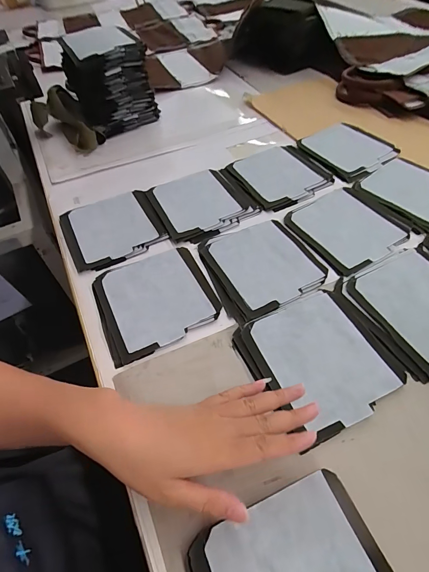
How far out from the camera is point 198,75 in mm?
793

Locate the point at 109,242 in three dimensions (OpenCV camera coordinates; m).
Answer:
(-0.147, -0.060, 0.462)

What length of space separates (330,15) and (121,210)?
0.735m

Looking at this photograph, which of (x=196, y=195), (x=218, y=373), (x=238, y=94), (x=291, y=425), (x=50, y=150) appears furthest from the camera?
(x=238, y=94)

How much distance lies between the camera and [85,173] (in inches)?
22.87

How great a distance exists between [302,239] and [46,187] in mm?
413

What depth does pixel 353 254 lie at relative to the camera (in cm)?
43.1

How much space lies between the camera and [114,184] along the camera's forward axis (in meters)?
0.557

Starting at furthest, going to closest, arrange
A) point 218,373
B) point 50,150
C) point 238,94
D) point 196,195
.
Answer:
point 238,94 > point 50,150 > point 196,195 > point 218,373

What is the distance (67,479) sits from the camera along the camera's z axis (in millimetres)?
412

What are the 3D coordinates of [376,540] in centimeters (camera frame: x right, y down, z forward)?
(12.4, 19.5, 25.4)

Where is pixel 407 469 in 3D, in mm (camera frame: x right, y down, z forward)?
(165, 157, 283)

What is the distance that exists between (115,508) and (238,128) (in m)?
0.644

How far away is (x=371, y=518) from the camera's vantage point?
0.263 metres

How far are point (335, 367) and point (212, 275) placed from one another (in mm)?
186

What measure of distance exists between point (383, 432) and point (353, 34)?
90.3 cm

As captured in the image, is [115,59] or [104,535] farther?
[115,59]

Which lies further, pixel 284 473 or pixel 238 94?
pixel 238 94

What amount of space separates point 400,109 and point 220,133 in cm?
35.6

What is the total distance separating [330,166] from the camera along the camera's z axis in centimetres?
56.3

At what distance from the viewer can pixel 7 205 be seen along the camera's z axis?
54.68 inches

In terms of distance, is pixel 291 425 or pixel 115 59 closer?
pixel 291 425

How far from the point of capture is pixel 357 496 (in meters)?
0.271
